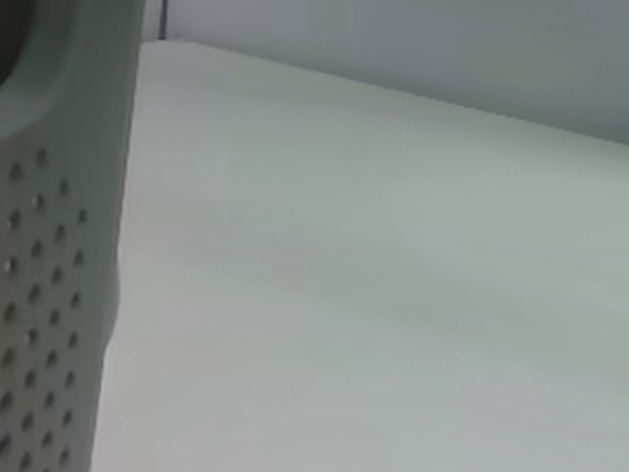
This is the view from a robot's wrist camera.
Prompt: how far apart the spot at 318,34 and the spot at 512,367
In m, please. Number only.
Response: 0.388

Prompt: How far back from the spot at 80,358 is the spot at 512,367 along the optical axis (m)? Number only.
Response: 0.200

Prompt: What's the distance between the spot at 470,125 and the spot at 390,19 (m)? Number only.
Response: 0.094

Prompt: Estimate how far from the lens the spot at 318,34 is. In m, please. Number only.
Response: 0.881

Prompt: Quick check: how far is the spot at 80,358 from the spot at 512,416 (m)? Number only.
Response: 0.208

